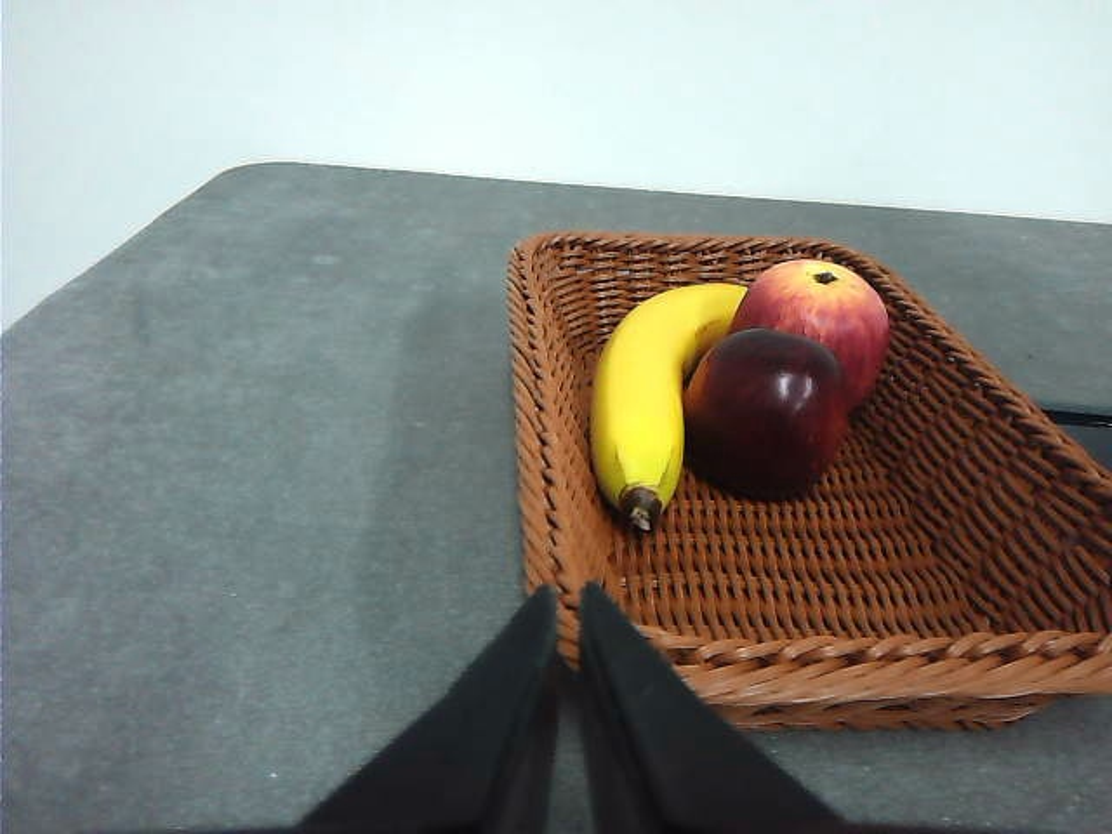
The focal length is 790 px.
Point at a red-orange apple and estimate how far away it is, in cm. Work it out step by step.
Position in the image: (817, 313)
Edge pixels: (758, 277), (884, 364)
Apparent size = √((884 − 758)² + (364 − 277)²) = 153 px
Real size ≈ 6.8 cm
Distance from the camera = focal length × real size / apparent size = 790 × 6.8 / 153 = 35.1 cm
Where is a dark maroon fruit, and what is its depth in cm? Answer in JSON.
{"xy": [765, 409], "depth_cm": 30.1}
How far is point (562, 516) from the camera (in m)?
0.23
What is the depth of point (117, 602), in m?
0.27
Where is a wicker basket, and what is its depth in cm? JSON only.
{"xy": [817, 645], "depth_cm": 19.7}
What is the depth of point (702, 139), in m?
0.70
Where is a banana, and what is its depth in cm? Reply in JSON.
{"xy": [647, 391], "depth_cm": 32.1}
